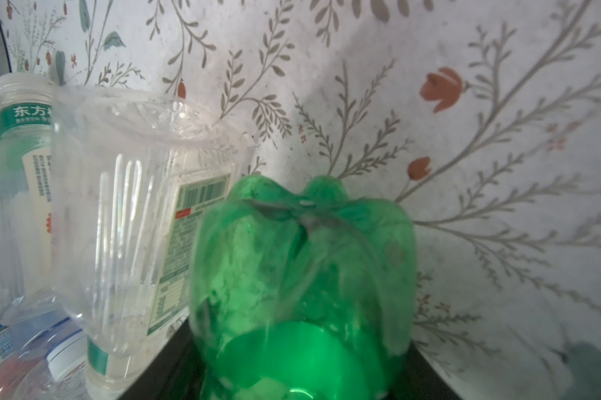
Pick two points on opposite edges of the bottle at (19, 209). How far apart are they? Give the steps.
True span ≈ 16.5 cm
Edge pixels: (18, 73), (20, 321)
Apparent span = √((20 − 18)² + (321 − 73)²) = 248 px
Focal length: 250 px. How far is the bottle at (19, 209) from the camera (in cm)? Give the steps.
Depth = focal length × true span ÷ apparent span = 250 × 16.5 ÷ 248 = 16.6 cm
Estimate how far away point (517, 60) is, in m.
0.072
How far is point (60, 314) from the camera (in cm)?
18.9
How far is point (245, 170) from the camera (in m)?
0.127
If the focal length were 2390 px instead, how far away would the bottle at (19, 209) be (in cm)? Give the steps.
Depth = focal length × true span ÷ apparent span = 2390 × 16.5 ÷ 248 = 159.0 cm
